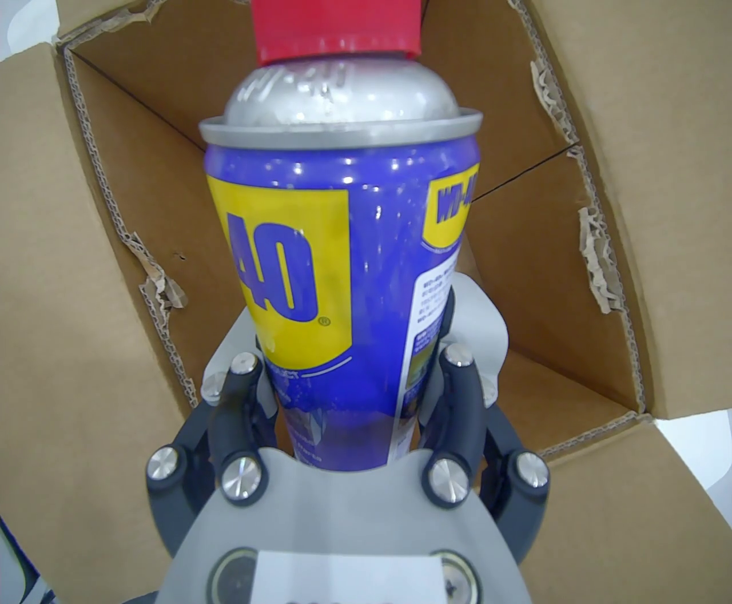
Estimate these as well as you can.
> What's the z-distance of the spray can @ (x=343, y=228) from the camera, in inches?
2.1 inches
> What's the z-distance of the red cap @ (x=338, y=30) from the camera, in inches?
1.9 inches
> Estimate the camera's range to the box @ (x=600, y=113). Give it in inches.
4.5 inches
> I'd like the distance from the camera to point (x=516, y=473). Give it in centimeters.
6.6 centimeters
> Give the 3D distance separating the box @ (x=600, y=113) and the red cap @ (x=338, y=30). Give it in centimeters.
14.0 centimeters
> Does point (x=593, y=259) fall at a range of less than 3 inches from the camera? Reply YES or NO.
NO
